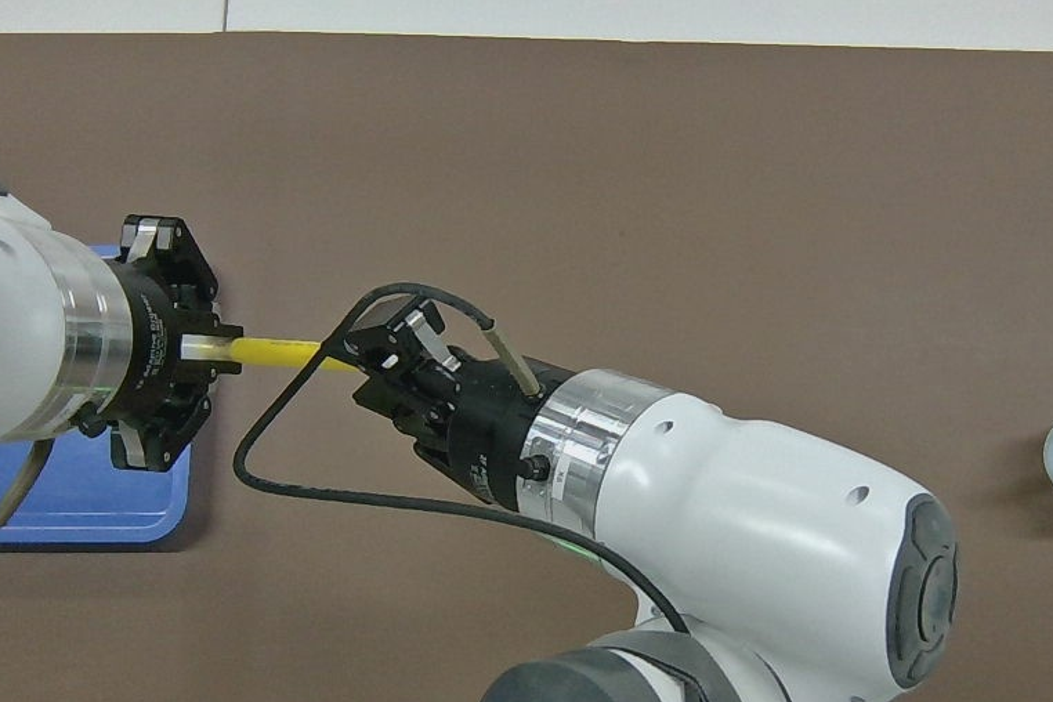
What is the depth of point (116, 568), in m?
0.852
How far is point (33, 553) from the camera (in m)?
0.852
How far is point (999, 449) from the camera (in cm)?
88.3
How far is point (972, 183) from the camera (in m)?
0.924
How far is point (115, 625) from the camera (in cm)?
84.6
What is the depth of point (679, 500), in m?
0.374
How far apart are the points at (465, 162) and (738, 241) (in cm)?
27.6
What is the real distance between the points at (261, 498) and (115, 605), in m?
0.159
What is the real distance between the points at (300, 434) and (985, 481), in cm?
63.9
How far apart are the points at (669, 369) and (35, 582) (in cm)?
60.4
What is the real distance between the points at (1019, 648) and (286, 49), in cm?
89.2
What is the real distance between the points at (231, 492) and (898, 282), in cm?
65.0
